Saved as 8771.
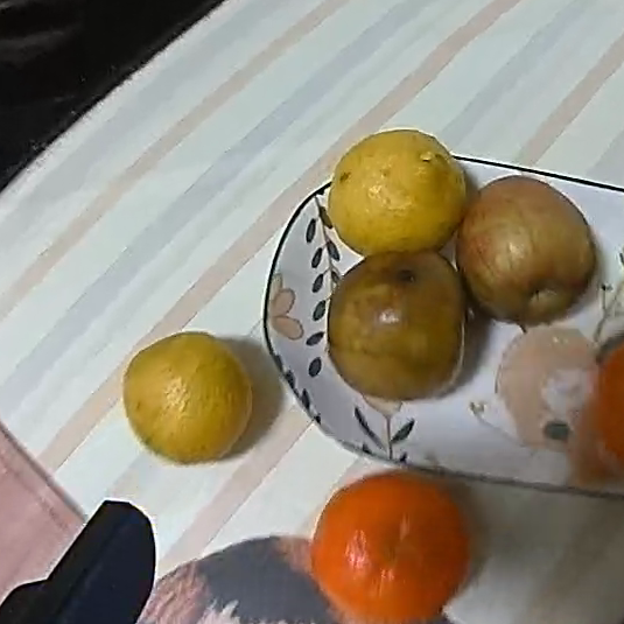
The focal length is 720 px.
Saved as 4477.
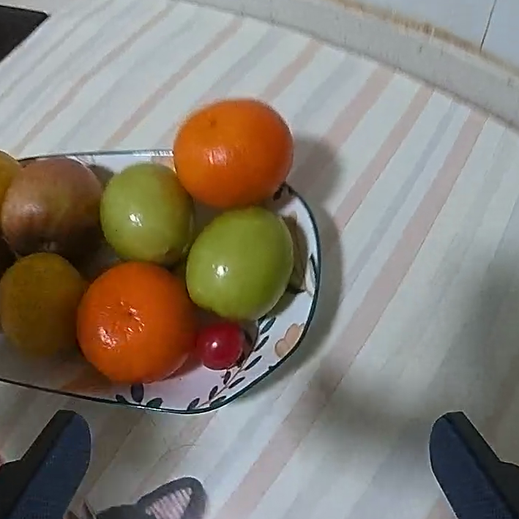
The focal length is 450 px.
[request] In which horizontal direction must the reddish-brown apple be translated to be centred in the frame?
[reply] Right
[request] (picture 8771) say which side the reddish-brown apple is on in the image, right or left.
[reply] Right
